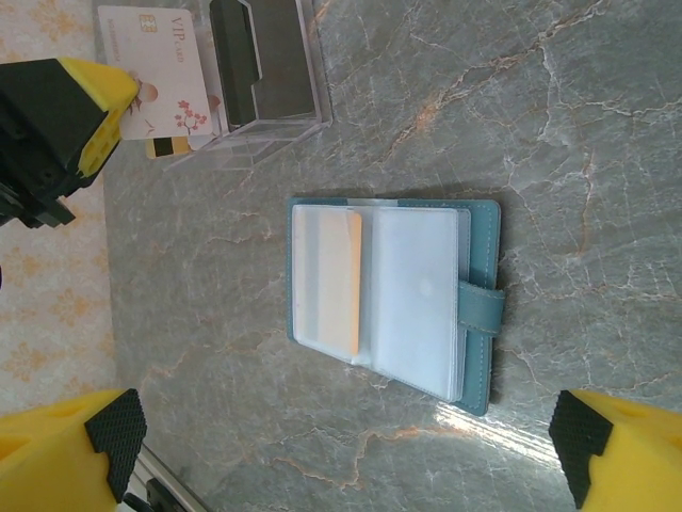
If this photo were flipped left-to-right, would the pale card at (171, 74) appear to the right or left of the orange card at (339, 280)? right
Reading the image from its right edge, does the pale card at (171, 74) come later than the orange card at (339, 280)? yes
